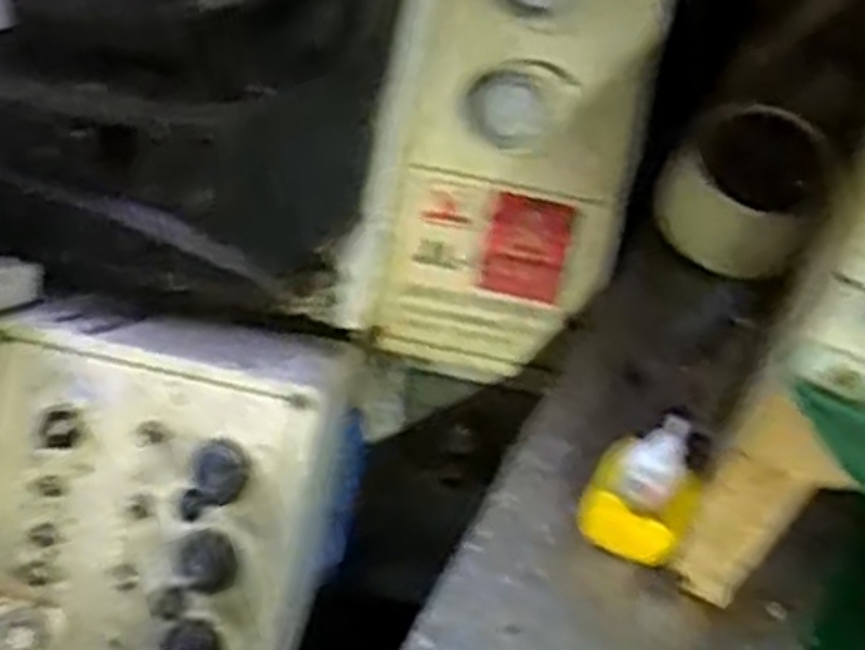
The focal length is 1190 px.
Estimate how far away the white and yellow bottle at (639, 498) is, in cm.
79.0
